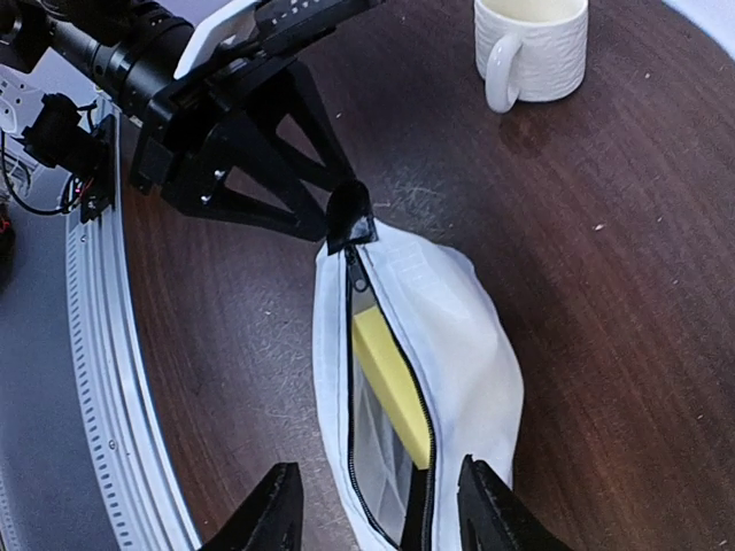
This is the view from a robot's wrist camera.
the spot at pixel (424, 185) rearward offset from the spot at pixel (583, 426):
8.5 centimetres
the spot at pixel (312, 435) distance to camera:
27.1 centimetres
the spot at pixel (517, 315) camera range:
25.5 centimetres
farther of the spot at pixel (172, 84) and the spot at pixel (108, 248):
the spot at pixel (108, 248)
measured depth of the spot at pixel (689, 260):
22.5 centimetres
